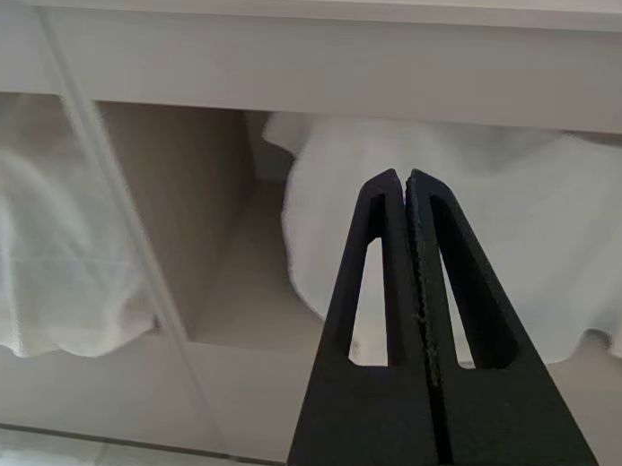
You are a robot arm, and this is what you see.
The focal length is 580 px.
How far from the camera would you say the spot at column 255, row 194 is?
99.2 cm
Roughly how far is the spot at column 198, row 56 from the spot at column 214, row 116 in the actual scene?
34.6 cm
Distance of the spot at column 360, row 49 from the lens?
44.5 cm
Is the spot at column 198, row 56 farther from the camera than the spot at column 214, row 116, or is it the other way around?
the spot at column 214, row 116
